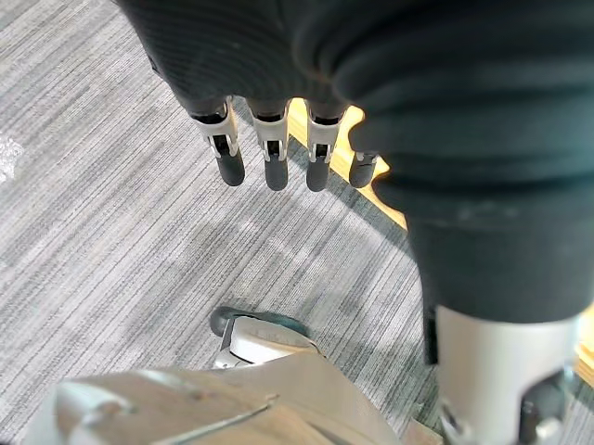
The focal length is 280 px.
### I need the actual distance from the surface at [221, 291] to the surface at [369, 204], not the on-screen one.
Estimated: 33.8 cm.

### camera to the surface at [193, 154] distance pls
53.8 cm from the camera.

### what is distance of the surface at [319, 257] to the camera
It's about 54.5 cm away.

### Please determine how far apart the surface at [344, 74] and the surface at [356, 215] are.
Best guess: 52.3 cm.

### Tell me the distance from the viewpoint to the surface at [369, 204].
About 57.9 cm from the camera.

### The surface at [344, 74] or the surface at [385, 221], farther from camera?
The surface at [385, 221] is further.

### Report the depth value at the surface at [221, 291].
It's roughly 51.3 cm from the lens.

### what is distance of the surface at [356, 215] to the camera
I'd estimate 57.0 cm.

